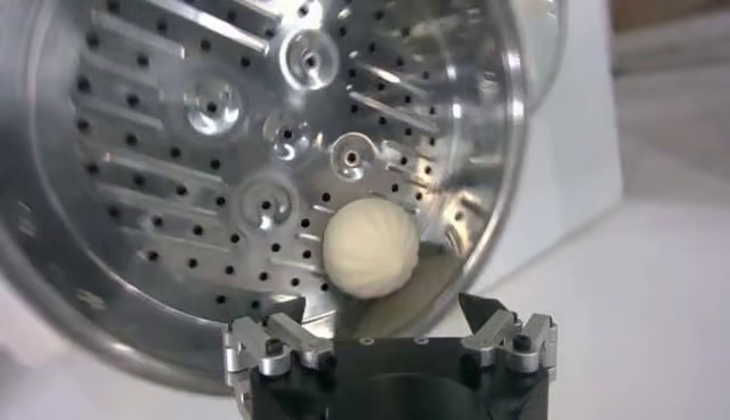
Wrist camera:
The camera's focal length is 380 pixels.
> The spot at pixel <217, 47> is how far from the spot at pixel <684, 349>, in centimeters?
51.1 cm
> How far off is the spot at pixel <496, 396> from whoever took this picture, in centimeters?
13.3 cm
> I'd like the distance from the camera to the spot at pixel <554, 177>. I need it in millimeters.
574 mm
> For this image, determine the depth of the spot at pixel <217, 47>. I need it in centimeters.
23.3 cm
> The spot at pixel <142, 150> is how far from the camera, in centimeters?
23.0 cm
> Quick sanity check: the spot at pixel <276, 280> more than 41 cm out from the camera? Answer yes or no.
No
